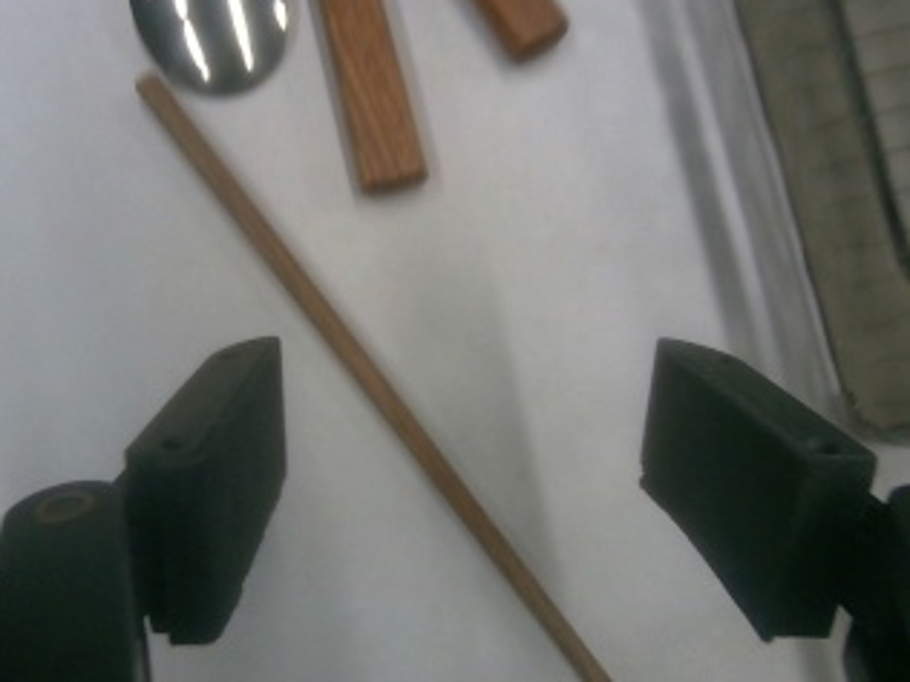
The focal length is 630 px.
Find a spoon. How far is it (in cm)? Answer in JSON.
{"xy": [211, 33], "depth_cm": 15.8}
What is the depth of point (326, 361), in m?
0.15
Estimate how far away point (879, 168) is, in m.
0.13
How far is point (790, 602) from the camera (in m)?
0.07
